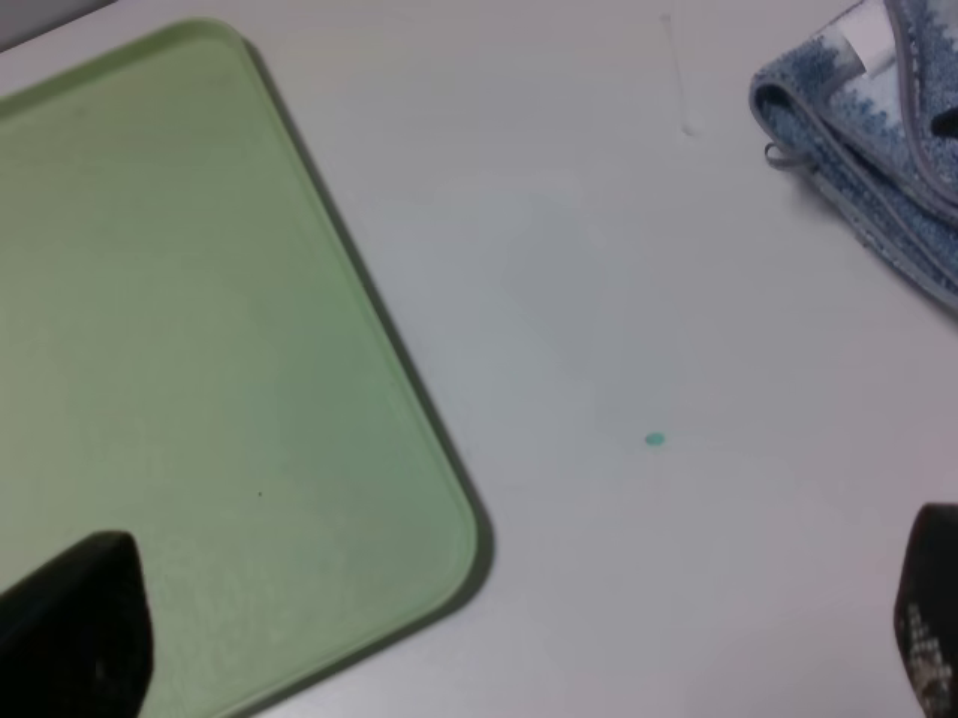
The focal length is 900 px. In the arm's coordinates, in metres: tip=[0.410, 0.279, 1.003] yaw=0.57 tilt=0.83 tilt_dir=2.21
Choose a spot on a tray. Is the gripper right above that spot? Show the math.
Tray: at (180, 376)
Going straight down, the gripper lands at: (545, 717)
Error right in the picture ≈ -0.178 m
Error up in the picture ≈ 0.162 m
Picture right, in the arm's axes = (cos(yaw), sin(yaw)) = (cos(0.57), sin(0.57)) = (0.842, 0.540)
Picture up, in the arm's axes = (-sin(yaw), cos(yaw)) = (-0.540, 0.842)
Move = error right × picture right + error up × picture up = -0.178 × (0.842, 0.540) + 0.162 × (-0.540, 0.842) = (-0.237, 0.040) m
Goal = tip + move = (0.410, 0.279) + (-0.237, 0.040) = (0.173, 0.319) m
Distance to move = √((-0.237)² + 0.040²) = 0.240 m
Lined up (within 0.02 m)? 0.240 ≥ 0.02, so no
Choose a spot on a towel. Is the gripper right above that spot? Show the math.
Towel: at (883, 165)
Going straight down, the gripper lands at: (545, 717)
Error right in the picture ≈ 0.159 m
Error up in the picture ≈ 0.228 m
Picture right, in the arm's axes = (cos(yaw), sin(yaw)) = (cos(0.57), sin(0.57)) = (0.842, 0.540)
Picture up, in the arm's axes = (-sin(yaw), cos(yaw)) = (-0.540, 0.842)
Move = error right × picture right + error up × picture up = 0.159 × (0.842, 0.540) + 0.228 × (-0.540, 0.842) = (0.011, 0.278) m
Goal = tip + move = (0.410, 0.279) + (0.011, 0.278) = (0.421, 0.557) m
Distance to move = √(0.011² + 0.278²) = 0.278 m
Lined up (within 0.02 m)? 0.278 ≥ 0.02, so no
